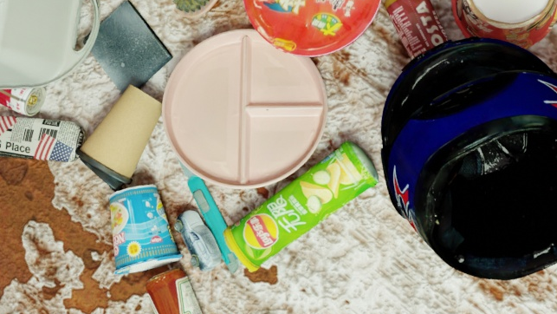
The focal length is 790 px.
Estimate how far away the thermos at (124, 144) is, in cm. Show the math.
Opposite edges: (156, 99), (96, 174)
Real size across the line of sight ≈ 13.8 cm
Size in pixels = √((156 − 96)² + (174 − 99)²) = 96 px
Distance from the camera = focal length × real size / size in pixels = 790 × 13.8 / 96 = 113.6 cm
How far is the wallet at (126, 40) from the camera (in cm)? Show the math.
Opposite edges: (102, 20), (149, 79)
Real size across the line of sight ≈ 11.3 cm
Size in pixels = √((149 − 102)² + (79 − 20)²) = 75 px
Distance from the camera = focal length × real size / size in pixels = 790 × 11.3 / 75 = 119.0 cm
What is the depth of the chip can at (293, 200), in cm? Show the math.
Opposite edges: (235, 255), (368, 157)
Real size across the line of sight ≈ 22.4 cm
Size in pixels = √((368 − 235)² + (255 − 157)²) = 165 px
Distance from the camera = focal length × real size / size in pixels = 790 × 22.4 / 165 = 107.2 cm
